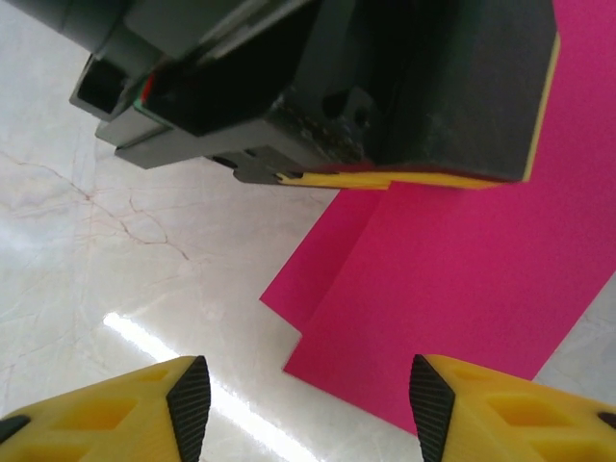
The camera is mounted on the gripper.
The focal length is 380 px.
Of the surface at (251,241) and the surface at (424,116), the surface at (424,116) is higher.
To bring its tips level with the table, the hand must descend 5.1 cm.
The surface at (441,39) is 9.0 cm above the table.
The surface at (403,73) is 8.6 cm above the table.
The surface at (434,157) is 9.0 cm above the table.
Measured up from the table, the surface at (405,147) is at 8.8 cm.
